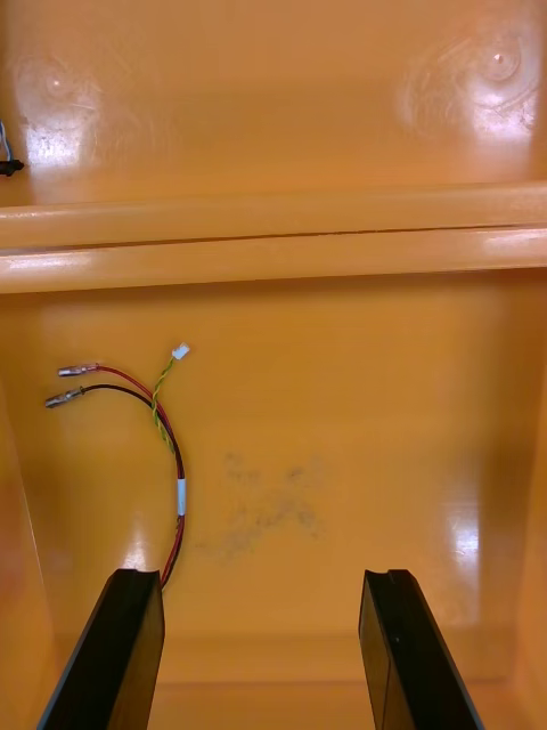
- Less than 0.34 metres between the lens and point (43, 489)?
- Yes.
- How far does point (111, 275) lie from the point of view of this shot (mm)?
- 171 millimetres.
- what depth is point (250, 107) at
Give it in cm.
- 21.2 centimetres.
